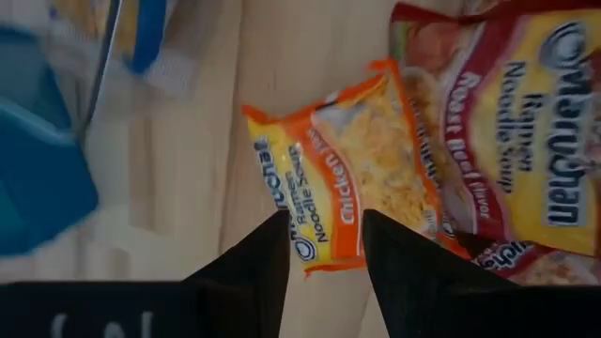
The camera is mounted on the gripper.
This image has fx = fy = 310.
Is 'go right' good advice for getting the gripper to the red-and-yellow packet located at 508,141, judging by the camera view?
Yes.
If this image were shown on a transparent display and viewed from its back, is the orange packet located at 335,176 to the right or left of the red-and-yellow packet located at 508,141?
Right.
